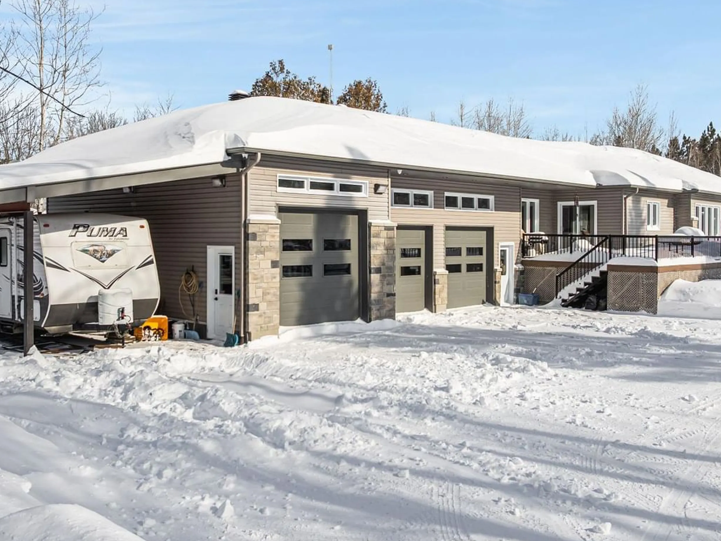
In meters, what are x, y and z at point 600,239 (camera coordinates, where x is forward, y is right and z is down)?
(22.72, 8.08, -1.06)

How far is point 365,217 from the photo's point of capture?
51.4 ft

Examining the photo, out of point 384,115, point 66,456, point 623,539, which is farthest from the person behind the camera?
point 384,115

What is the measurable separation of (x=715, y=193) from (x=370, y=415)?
26313 mm

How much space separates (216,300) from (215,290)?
20cm

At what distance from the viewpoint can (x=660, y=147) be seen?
55275 mm

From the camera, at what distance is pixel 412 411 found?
7.99m

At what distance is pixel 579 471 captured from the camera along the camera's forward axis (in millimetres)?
6126

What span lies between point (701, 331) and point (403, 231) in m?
7.22

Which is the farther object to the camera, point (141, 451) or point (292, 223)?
point (292, 223)

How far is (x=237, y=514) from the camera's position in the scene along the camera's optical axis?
17.0 ft

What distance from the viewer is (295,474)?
6.01 meters

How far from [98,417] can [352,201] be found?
8.73 m

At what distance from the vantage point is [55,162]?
11.8 meters

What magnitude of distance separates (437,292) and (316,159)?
5660mm

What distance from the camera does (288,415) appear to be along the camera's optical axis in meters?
7.50

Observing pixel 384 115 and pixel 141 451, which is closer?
pixel 141 451

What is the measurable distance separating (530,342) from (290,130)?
21.5ft

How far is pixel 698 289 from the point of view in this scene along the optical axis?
1820 cm

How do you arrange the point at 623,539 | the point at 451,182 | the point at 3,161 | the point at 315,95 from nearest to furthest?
the point at 623,539 < the point at 451,182 < the point at 3,161 < the point at 315,95

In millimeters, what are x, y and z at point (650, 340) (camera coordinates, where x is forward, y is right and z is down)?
(13844, 5910, 1426)

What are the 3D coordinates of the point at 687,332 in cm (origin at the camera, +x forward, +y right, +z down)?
(1491, 719, 135)

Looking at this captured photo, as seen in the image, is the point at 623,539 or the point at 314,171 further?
the point at 314,171
